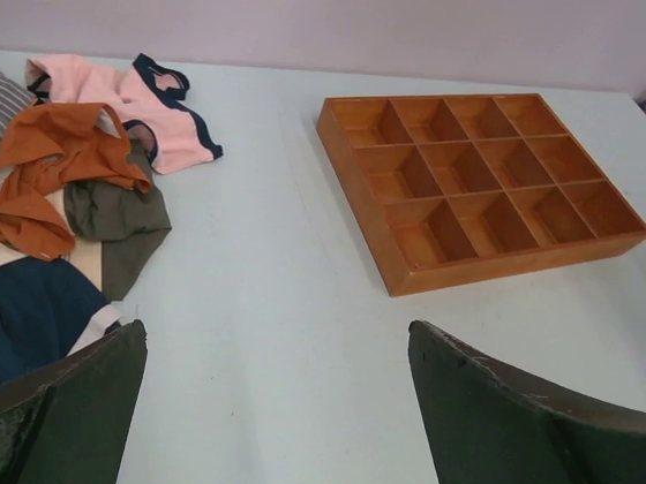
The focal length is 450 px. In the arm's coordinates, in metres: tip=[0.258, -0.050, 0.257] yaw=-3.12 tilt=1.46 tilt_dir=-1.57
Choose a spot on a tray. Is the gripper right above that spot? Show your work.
Tray: pixel (467, 198)
Spot straight below the gripper: (225, 472)
Error right in the picture ~ 0.259 m
Error up in the picture ~ 0.294 m
Picture right, in the arm's axes = (cos(yaw), sin(yaw)) = (cos(-3.12), sin(-3.12)) = (-1.000, -0.022)
Picture up, in the arm's axes = (-sin(yaw), cos(yaw)) = (0.022, -1.000)
Move = error right * picture right + error up * picture up = 0.259 * (-1.000, -0.022) + 0.294 * (0.022, -1.000) = (-0.253, -0.300) m
Target = tip + move = (0.258, -0.050) + (-0.253, -0.300) = (0.005, -0.350) m
Length of the move = sqrt((-0.253)**2 + (-0.300)**2) = 0.392 m
Lined up (within 0.02 m)? 0.392 >= 0.02, so no
